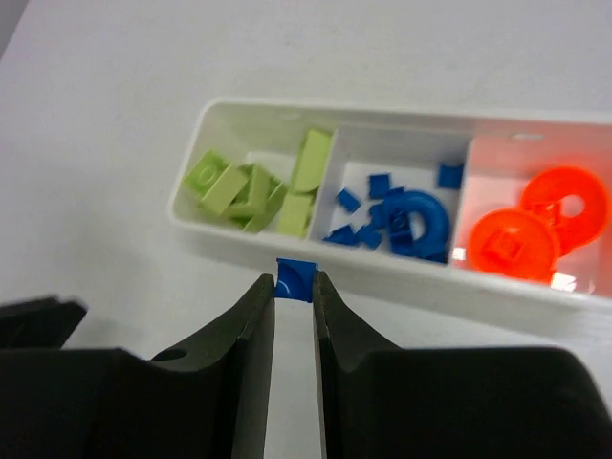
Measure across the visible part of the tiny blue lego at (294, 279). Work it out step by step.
Real size ~ 1.5 cm
Edges: (292, 299), (296, 261)
Size in pixels = sqrt((296 - 292)**2 + (299 - 261)**2) = 38 px
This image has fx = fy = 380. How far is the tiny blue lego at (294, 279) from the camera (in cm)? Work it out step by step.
Depth = focal length * real size / size in pixels = 380 * 1.5 / 38 = 15.0 cm
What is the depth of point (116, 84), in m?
0.406
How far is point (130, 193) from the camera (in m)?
0.354
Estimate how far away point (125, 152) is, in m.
0.372
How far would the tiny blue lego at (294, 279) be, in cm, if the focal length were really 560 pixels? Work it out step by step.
Depth = focal length * real size / size in pixels = 560 * 1.5 / 38 = 22.1 cm
